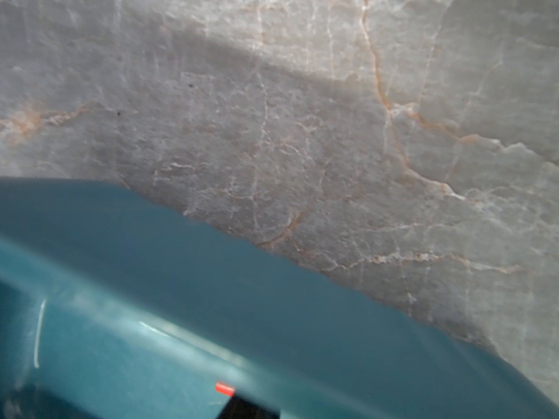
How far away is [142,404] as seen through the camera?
119mm

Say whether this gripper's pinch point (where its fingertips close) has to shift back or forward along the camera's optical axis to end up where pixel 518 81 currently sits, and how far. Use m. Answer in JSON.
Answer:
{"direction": "back", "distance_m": 0.020}

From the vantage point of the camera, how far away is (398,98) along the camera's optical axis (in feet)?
0.275

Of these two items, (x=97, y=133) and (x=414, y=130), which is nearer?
(x=414, y=130)

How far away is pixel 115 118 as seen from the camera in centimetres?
10.4

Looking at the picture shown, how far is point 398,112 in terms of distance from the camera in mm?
84

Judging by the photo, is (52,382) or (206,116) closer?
(206,116)

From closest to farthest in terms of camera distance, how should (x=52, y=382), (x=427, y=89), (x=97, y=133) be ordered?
(x=427, y=89) < (x=97, y=133) < (x=52, y=382)

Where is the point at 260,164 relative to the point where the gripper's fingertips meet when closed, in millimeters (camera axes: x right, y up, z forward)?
(-16, 66, 1)

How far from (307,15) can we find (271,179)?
58 mm

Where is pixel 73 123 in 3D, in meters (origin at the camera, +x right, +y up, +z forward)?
(-0.087, 0.034, 0.108)

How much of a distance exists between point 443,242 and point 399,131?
0.044 meters

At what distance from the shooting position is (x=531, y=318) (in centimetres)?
8.7

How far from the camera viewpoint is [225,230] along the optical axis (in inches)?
4.06

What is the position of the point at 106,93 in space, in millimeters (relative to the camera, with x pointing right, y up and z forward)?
(-71, 45, 103)

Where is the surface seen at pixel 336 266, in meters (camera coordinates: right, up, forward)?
(0.024, -0.022, 0.097)

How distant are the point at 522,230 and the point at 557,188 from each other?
1.8cm

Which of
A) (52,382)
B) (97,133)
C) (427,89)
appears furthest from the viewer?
(52,382)

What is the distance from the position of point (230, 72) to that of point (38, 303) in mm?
133

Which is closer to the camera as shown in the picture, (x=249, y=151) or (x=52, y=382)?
(x=249, y=151)

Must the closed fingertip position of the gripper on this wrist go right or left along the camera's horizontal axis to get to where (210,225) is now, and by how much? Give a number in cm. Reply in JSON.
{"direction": "left", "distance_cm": 3.8}

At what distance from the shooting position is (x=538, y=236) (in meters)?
0.082

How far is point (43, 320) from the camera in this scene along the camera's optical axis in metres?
0.123

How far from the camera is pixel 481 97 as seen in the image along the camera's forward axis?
7.9 centimetres

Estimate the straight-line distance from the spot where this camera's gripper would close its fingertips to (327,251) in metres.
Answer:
0.035

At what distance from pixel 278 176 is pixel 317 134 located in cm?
2.2

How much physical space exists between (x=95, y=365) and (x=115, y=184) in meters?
0.081
